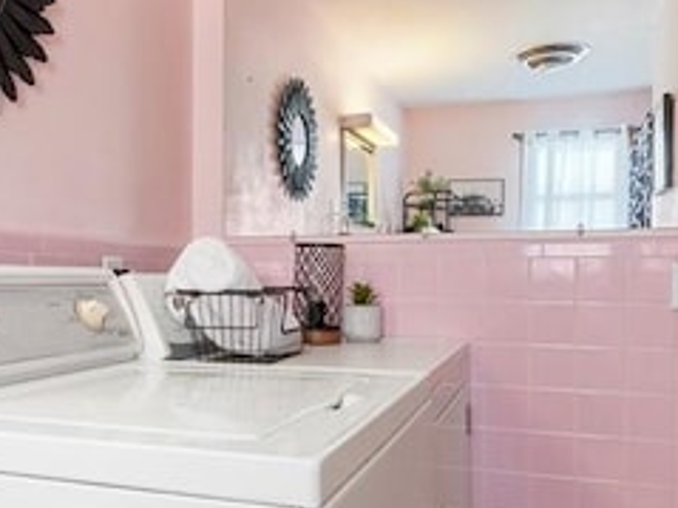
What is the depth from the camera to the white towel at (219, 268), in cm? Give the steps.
Opposite edges: (165, 280), (259, 280)
Actual size across the line of sight ≈ 19.3 cm
Size in pixels = 259 − 165 = 94 px
Focal length ≈ 770 px
Depth = focal length × actual size / size in pixels = 770 × 19.3 / 94 = 158.1 cm
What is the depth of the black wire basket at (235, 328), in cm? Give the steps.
Opposite edges: (172, 310), (301, 305)
Actual size across the line of sight ≈ 26.6 cm
Size in pixels = √((301 − 172)² + (310 − 305)²) = 129 px
Depth = focal length × actual size / size in pixels = 770 × 26.6 / 129 = 158.8 cm
